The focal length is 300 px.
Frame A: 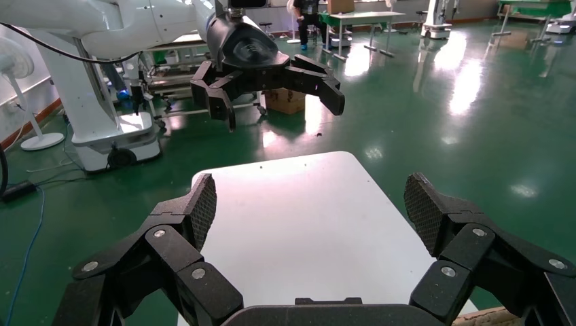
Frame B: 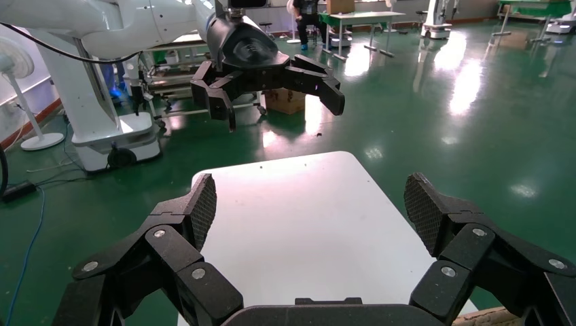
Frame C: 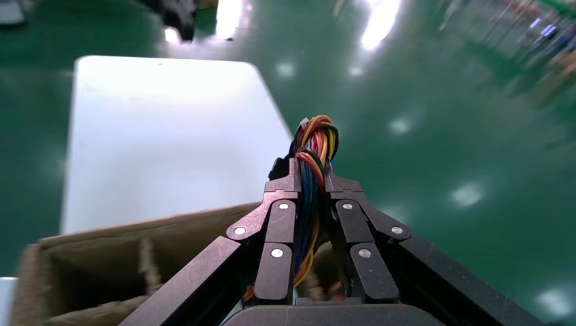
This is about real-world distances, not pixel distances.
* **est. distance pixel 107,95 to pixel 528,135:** 3.47m.
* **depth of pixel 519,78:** 3.81m.
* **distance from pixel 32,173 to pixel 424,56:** 3.58m.
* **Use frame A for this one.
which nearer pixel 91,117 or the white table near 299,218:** The white table near 299,218.
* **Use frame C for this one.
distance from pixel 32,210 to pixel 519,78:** 4.97m.
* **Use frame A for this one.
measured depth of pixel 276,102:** 2.88m.
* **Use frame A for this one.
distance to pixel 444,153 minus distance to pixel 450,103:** -0.80m.
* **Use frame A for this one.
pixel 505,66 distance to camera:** 4.04m.
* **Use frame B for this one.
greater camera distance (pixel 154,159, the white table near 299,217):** Pixel 154,159.
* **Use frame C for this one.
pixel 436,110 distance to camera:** 2.61m.
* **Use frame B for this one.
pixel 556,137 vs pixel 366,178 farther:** Pixel 556,137.
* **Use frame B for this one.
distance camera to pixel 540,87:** 3.34m.
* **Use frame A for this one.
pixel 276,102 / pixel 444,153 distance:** 1.55m.
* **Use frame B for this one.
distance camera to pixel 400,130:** 2.55m.
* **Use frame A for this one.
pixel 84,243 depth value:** 1.56m.
